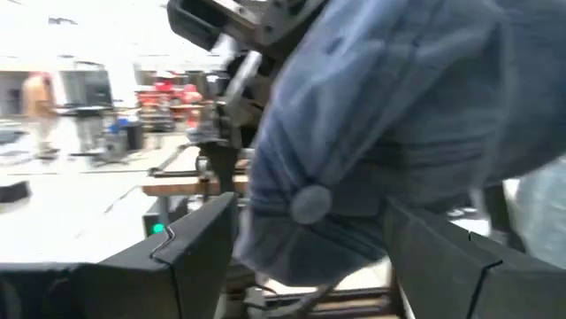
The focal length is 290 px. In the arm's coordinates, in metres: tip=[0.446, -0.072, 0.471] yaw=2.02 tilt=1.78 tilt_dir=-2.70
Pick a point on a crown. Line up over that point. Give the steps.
Crown: at (380, 115)
Spot straight below the gripper: (311, 211)
Error right in the picture: about 0.025 m
Error up in the picture: about 0.002 m
Picture right, in the arm's axes = (cos(yaw), sin(yaw)) = (cos(2.02), sin(2.02)) = (-0.434, 0.901)
Picture up, in the arm's axes = (-sin(yaw), cos(yaw)) = (-0.901, -0.434)
Move = error right * picture right + error up * picture up = 0.025 * (-0.434, 0.901) + 0.002 * (-0.901, -0.434) = (-0.013, 0.022) m
New position = tip + move = (0.446, -0.072) + (-0.013, 0.022) = (0.433, -0.050) m
Distance to move = sqrt((-0.013)^2 + 0.022^2) = 0.026 m
Lined up before moving (within 0.02 m)? 0.026 >= 0.02, so no
